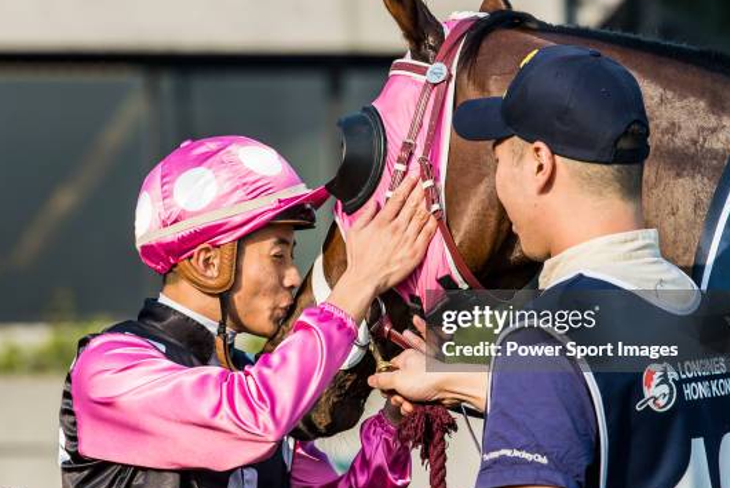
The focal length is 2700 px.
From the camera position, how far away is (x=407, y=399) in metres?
5.01

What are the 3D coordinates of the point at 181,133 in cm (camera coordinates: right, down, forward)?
(-125, -75, 1835)

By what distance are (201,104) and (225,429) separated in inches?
522

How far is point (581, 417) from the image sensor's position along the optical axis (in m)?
3.90

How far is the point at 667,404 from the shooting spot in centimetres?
410

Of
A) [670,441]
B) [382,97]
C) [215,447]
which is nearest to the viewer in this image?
[670,441]

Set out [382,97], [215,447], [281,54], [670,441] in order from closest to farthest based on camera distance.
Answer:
[670,441] < [215,447] < [382,97] < [281,54]

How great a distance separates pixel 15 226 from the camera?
725 inches

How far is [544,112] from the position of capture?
14.2ft

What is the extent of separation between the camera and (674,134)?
562 centimetres

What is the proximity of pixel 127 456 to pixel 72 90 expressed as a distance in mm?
13118

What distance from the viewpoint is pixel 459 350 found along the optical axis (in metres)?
5.67

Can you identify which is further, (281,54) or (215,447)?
(281,54)

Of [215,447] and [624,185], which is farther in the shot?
[215,447]

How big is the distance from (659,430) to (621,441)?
3.0 inches

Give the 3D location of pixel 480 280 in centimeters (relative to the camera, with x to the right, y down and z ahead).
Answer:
(26, 8, 602)

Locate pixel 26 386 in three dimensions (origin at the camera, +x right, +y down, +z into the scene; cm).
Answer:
(-216, 91, 1722)

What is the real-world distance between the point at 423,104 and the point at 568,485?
85.3 inches

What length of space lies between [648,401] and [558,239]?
14.9 inches

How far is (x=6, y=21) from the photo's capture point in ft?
57.5

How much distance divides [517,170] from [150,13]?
13193 mm

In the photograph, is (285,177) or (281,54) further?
(281,54)

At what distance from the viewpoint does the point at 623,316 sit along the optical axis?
13.6 feet
